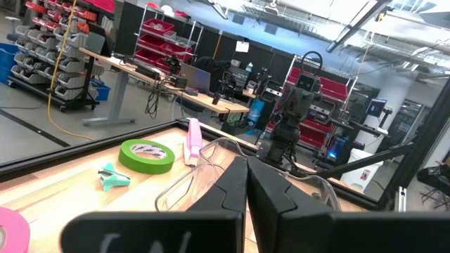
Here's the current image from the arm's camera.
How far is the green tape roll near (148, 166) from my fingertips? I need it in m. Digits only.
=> 0.403
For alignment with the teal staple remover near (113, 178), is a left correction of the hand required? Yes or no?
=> Yes.
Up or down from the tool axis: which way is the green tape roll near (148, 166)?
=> down
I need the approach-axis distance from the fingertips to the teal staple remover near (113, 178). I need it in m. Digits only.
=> 0.241
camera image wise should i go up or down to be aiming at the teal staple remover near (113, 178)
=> down
